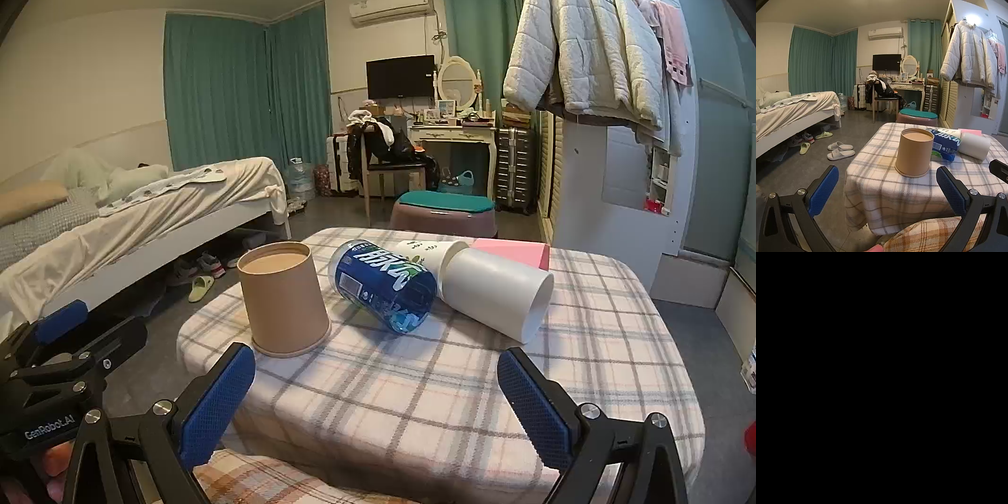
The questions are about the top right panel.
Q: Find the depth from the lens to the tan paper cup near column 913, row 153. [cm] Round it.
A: roughly 23 cm
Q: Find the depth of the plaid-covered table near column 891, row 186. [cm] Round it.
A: roughly 22 cm
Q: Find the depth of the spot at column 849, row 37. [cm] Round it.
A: roughly 283 cm
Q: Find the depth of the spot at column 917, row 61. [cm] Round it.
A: roughly 243 cm
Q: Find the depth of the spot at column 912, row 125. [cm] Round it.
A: roughly 55 cm
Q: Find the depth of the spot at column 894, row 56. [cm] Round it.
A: roughly 257 cm
